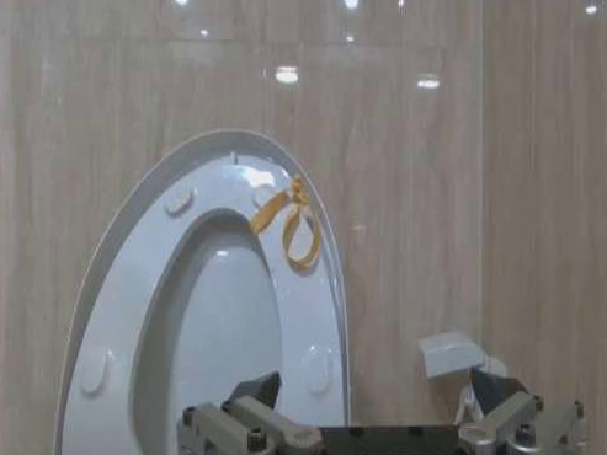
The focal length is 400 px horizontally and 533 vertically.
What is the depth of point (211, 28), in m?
0.868
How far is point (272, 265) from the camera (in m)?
0.567
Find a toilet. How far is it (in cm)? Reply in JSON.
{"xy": [195, 305], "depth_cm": 60.5}
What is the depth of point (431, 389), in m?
0.826
